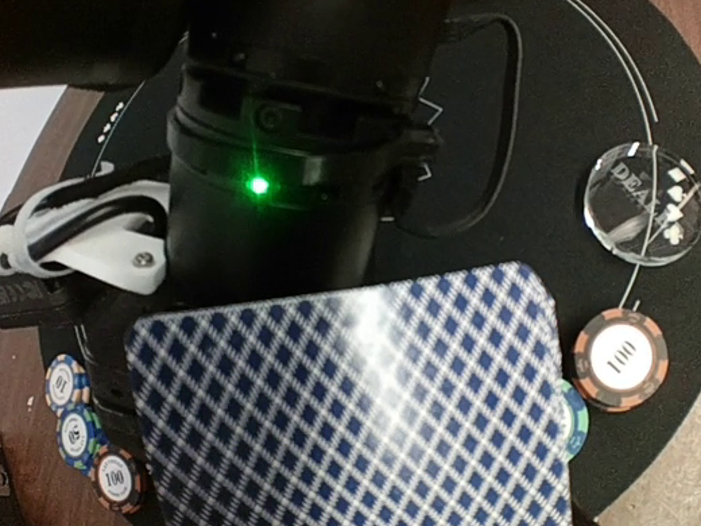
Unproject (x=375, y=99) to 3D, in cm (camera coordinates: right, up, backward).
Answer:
(0.4, 3.1, -8.1)

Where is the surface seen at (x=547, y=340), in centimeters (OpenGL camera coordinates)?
(3.0, -1.2, -6.4)

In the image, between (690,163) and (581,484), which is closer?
(581,484)

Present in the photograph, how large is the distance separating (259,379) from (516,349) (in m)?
0.037

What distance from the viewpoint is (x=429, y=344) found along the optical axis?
0.062 meters

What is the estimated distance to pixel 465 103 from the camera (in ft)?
0.756

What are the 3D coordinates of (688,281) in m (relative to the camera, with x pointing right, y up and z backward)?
(0.149, -0.008, -0.162)

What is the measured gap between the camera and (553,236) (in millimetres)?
191

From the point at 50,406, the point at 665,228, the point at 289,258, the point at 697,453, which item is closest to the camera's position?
the point at 289,258

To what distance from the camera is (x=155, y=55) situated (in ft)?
0.196

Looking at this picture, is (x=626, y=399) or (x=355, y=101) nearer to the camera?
(x=355, y=101)

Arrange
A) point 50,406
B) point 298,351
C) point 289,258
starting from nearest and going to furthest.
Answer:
1. point 298,351
2. point 289,258
3. point 50,406

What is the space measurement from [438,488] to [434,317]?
0.084 feet

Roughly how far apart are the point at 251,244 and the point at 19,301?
3.70 inches

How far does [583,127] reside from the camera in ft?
0.668

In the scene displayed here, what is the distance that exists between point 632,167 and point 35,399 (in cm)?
40.2

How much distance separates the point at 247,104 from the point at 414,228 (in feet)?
0.467

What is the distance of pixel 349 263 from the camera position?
10.4cm

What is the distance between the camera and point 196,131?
85 millimetres

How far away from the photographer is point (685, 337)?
0.511ft

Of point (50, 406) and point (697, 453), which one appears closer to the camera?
point (697, 453)

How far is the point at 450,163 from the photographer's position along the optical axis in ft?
0.723
